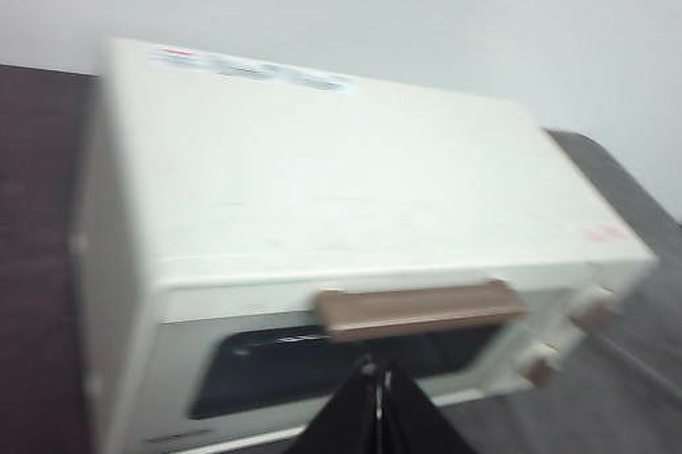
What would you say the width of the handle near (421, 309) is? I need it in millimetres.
25 mm
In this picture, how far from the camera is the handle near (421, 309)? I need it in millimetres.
327 mm
